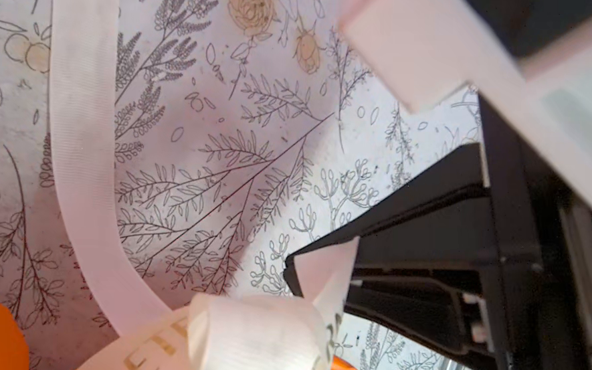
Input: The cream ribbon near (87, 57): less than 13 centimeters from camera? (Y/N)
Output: N.
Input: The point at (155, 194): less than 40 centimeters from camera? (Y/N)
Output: Y.
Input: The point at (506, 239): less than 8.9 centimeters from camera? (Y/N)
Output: N.
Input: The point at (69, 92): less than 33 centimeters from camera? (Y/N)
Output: Y.
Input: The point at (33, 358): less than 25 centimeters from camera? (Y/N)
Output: Y.
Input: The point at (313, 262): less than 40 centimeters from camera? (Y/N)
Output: Y.
